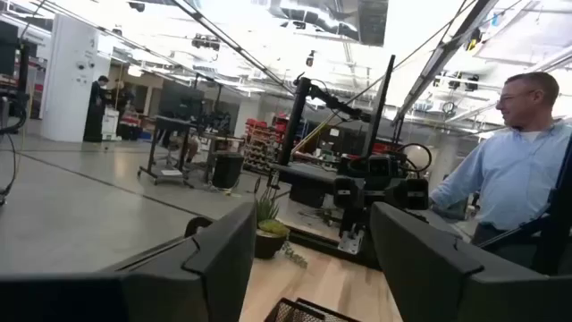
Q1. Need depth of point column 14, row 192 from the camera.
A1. 7.6 ft

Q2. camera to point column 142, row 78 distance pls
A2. 15.6 ft

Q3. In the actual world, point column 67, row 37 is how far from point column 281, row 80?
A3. 10.0 ft

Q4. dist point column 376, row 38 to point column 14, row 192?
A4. 13.7 ft

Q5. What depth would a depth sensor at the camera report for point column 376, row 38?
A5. 12.6 ft

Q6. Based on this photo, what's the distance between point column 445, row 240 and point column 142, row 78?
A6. 18.0 ft

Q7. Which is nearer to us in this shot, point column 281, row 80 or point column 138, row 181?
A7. point column 138, row 181

